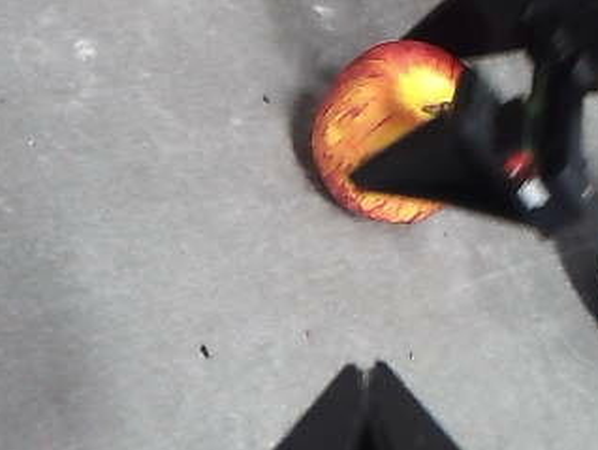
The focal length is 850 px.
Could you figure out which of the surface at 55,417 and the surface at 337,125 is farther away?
surface at 337,125
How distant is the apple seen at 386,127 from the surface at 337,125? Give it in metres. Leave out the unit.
0.023
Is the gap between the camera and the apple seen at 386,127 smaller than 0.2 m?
no
